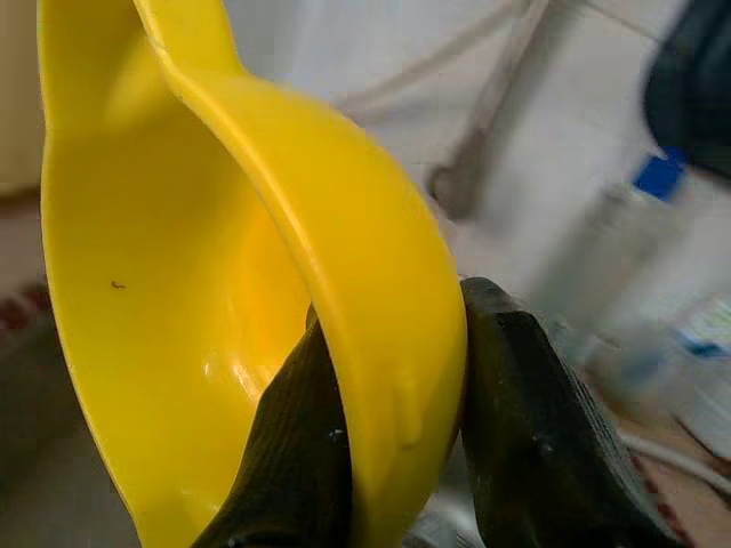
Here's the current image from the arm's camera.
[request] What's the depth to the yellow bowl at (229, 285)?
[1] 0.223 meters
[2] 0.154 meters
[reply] [2]
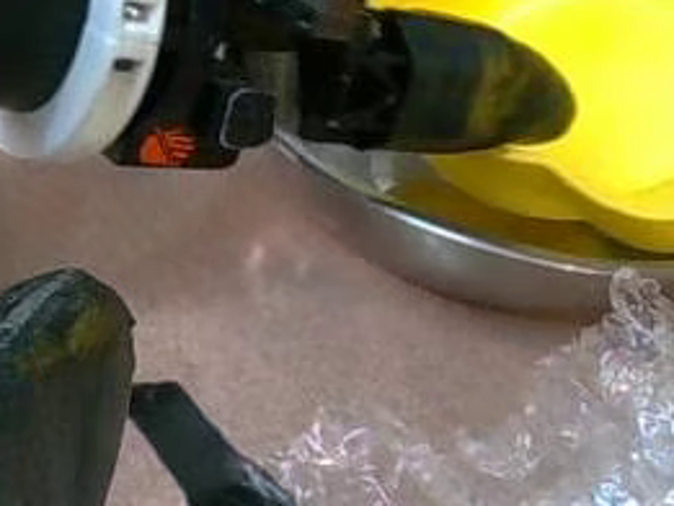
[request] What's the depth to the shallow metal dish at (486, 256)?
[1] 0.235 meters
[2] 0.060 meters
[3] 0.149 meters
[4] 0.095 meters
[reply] [1]
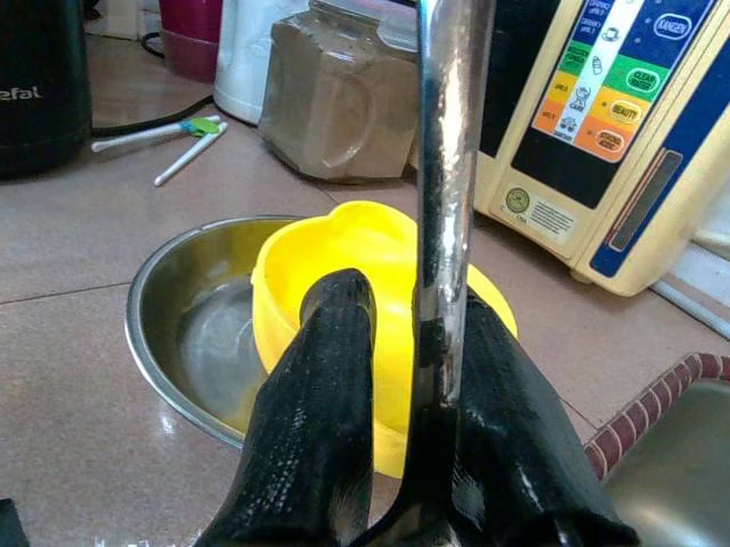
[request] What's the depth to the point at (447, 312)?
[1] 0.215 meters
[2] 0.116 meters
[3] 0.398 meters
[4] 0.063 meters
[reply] [4]
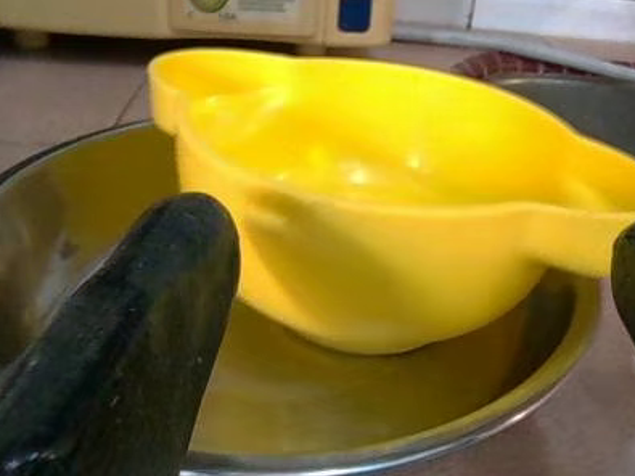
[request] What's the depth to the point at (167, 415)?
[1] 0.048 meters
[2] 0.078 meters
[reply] [2]
